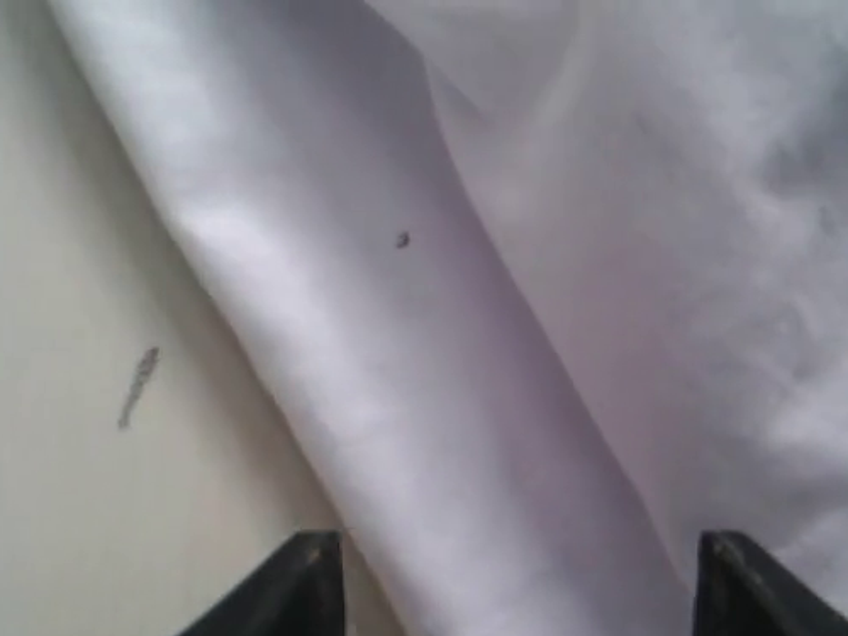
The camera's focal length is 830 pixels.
The side of the gripper that the white T-shirt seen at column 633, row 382 is on is the right.
In my own camera frame, to point at the white T-shirt I have to go up.
